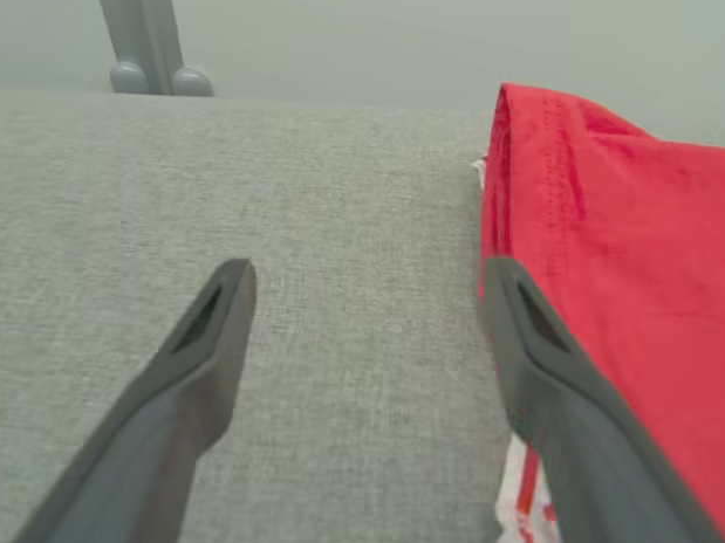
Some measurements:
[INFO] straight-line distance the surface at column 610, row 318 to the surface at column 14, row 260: 7.5 in
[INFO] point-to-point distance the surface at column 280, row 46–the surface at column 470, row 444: 19.8 in
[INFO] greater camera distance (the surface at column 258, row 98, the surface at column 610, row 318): the surface at column 258, row 98
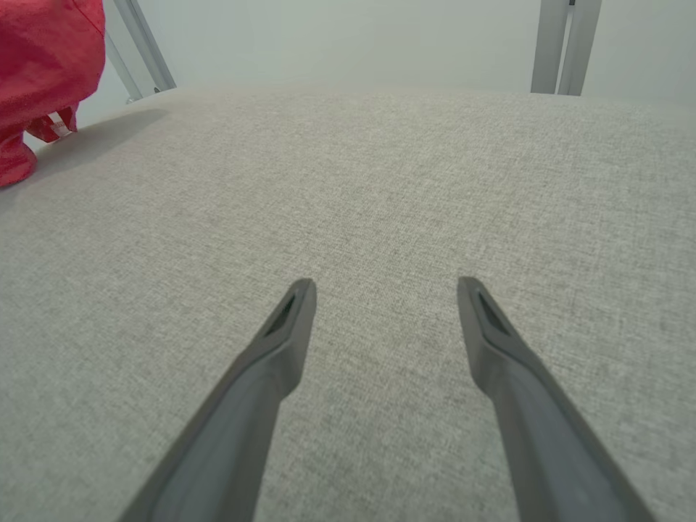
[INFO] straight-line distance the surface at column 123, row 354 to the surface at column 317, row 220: 4.1 in
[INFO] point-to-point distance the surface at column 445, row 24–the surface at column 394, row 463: 26.0 in
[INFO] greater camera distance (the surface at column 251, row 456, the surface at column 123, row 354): the surface at column 123, row 354
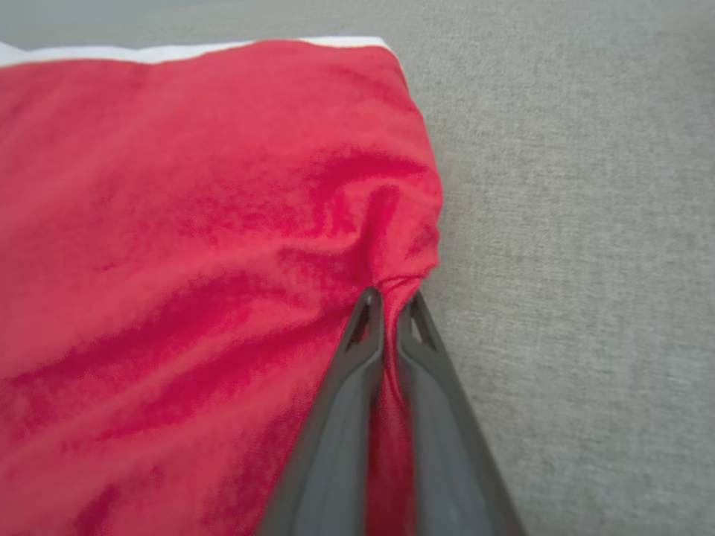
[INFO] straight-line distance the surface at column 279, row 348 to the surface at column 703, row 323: 4.8 in
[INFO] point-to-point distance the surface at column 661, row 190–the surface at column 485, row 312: 3.0 in
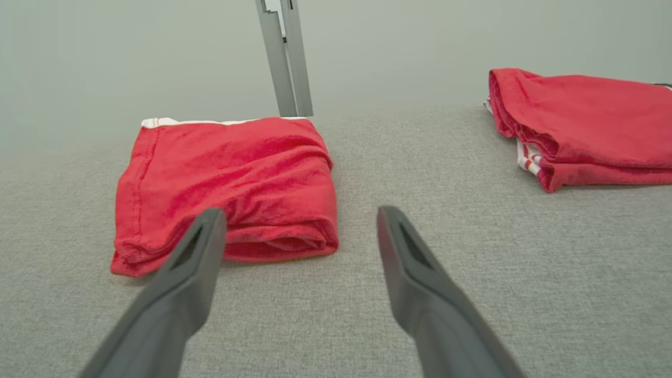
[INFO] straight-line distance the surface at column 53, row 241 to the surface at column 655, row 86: 22.3 in
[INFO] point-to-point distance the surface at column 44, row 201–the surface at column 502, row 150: 18.7 in
